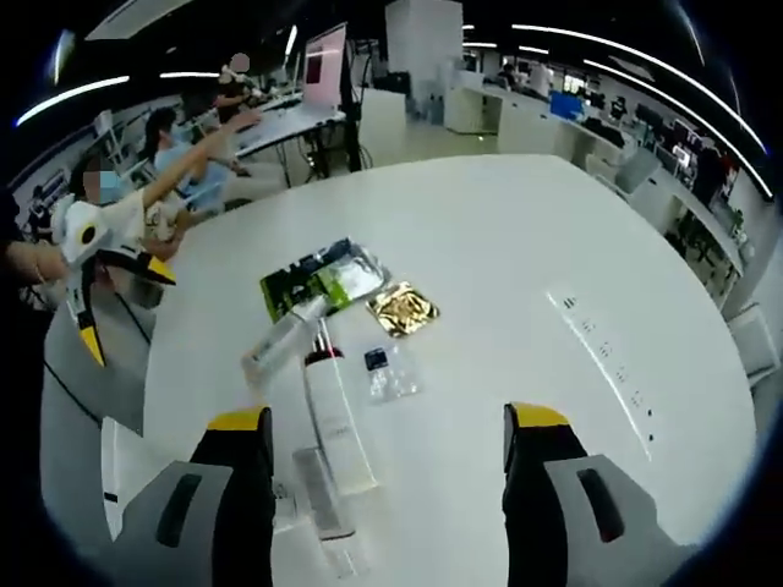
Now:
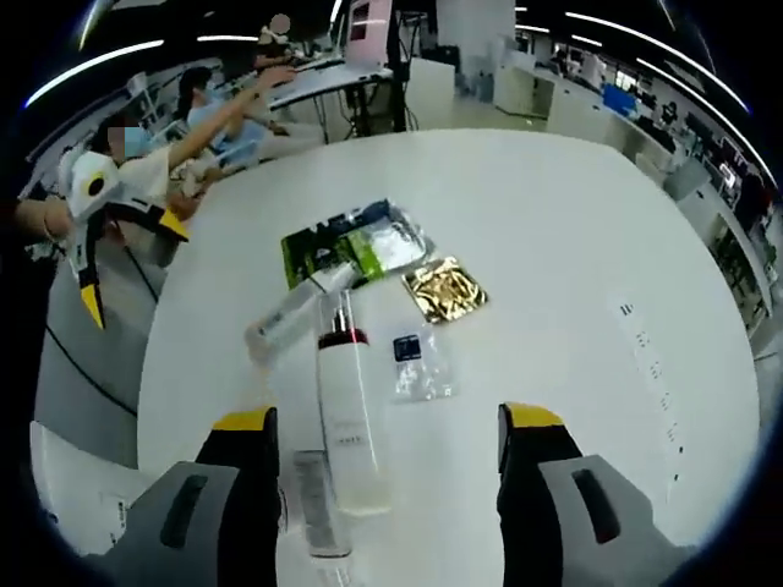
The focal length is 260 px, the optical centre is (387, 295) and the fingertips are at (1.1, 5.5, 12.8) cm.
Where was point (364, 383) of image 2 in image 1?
[345, 389]
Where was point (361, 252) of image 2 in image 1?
[330, 286]
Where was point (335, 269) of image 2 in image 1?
[310, 302]
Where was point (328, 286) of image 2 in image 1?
[306, 316]
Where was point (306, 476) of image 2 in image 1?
[307, 467]
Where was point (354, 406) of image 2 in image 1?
[339, 404]
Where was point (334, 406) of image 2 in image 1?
[323, 406]
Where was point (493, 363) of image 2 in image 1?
[450, 363]
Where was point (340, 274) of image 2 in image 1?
[315, 306]
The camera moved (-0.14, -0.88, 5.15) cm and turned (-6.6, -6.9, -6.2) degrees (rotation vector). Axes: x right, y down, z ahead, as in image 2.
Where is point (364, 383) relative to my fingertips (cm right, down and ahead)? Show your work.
Match in image 1: (345, 389)
Lens distortion: too large to triangulate
Depth by eye ≈ 16.9 cm
Right of the camera ≈ -1.5 cm
Down from the camera ≈ 6.0 cm
Offset = (right, down, depth) − fingertips = (-1.5, 6.0, 16.9) − (1.1, 5.5, 12.8) = (-2.6, 0.5, 4.1) cm
Between the fingers? no
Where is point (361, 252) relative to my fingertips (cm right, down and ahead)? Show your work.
Match in image 1: (330, 286)
Lens distortion: small
Without the rotation = (330, 286) rotated by (6.6, 6.9, 6.2) degrees = (365, 252)
Disparity in x = 365 − 361 = 4 px, too small to triangulate
Depth by eye ≈ 27.5 cm
Right of the camera = (x − centre x) × depth ÷ focal length = (361 − 387) × 27.5 ÷ 260 = -2.8 cm
Down from the camera = (y − centre y) × depth ÷ focal length = (252 − 295) × 27.5 ÷ 260 = -4.5 cm
Offset = (right, down, depth) − fingertips = (-2.8, -4.5, 27.5) − (1.1, 5.5, 12.8) = (-3.9, -10.0, 14.7) cm
Between the fingers? no
